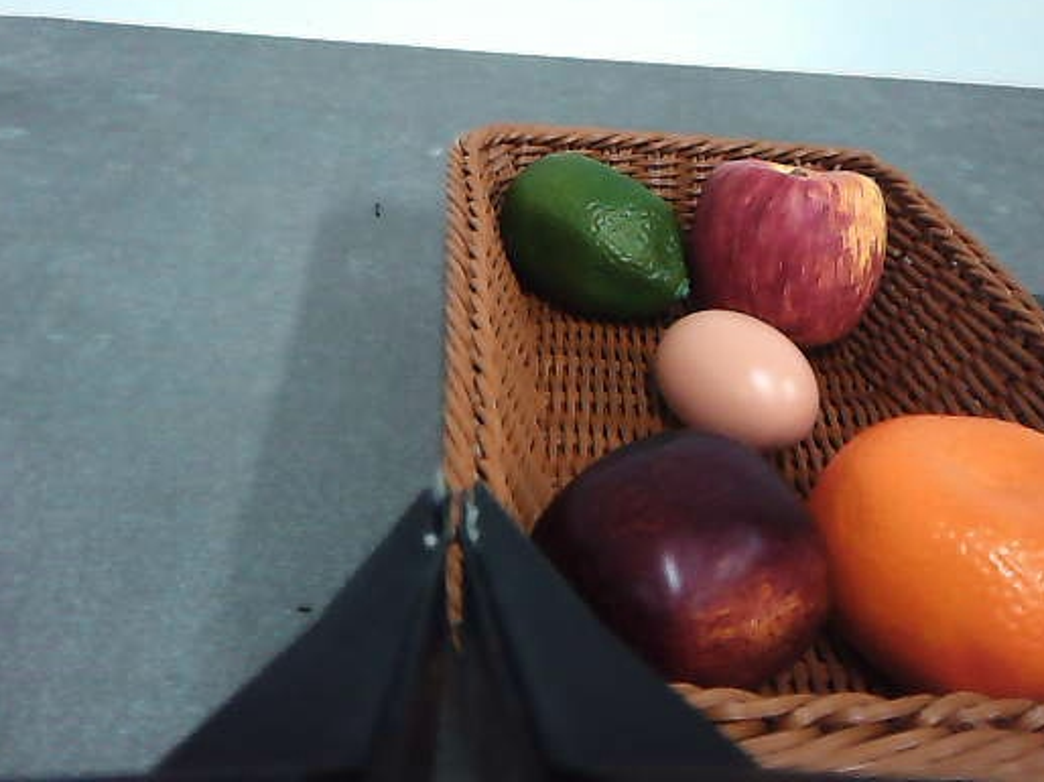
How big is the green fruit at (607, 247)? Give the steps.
True size ≈ 8.0 cm
Edges: (507, 197), (687, 287)
Apparent size = √((687 - 507)² + (287 - 197)²) = 201 px
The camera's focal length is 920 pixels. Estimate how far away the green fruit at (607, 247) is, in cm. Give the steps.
Depth = focal length · true size / apparent size = 920 · 8.0 / 201 = 36.6 cm
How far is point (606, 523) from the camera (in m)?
0.210
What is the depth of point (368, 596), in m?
0.095
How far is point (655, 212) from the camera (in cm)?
35.8
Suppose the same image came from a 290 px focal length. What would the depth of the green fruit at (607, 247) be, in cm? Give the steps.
Depth = focal length · true size / apparent size = 290 · 8.0 / 201 = 11.5 cm
